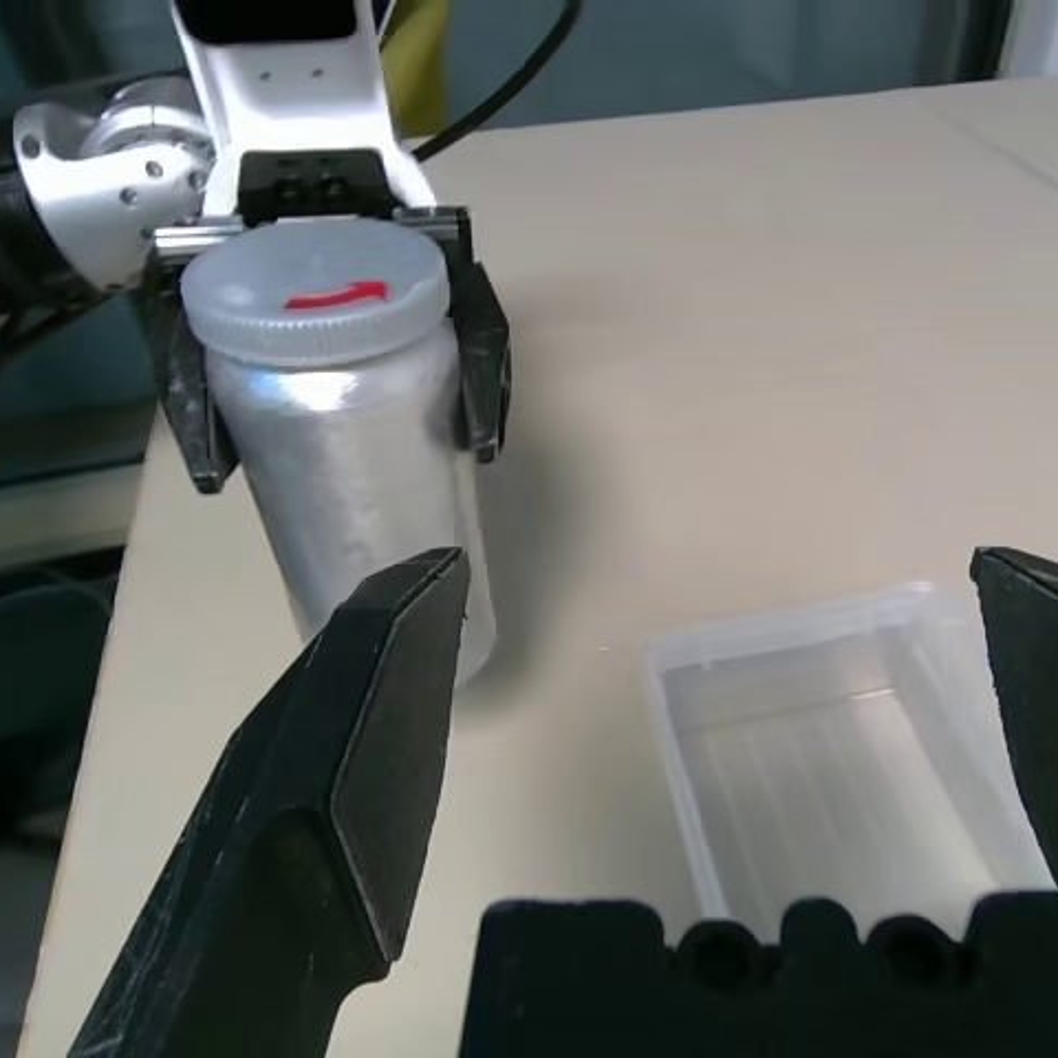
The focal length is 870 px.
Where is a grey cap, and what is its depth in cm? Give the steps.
Pixel: (296, 292)
Edges: (181, 293), (448, 293)
Span in pixels = 448 − 181 = 267 px
True span ≈ 5.0 cm
Distance = focal length × true span / span in pixels = 870 × 5.0 / 267 = 16.3 cm
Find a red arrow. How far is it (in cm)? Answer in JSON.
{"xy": [364, 287], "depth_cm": 16.9}
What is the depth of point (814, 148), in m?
0.721
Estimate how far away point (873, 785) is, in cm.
27.1
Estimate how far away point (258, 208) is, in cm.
22.2
